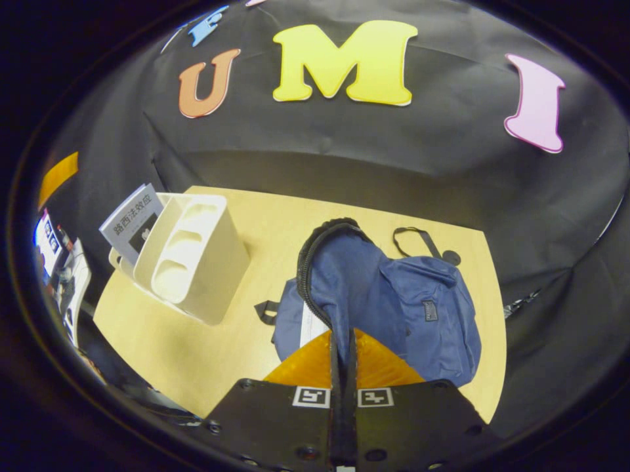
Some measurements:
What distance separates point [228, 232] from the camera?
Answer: Approximately 42.2 centimeters
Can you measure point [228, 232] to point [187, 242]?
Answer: Approximately 9.5 centimeters
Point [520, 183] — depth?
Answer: Approximately 37.2 centimeters
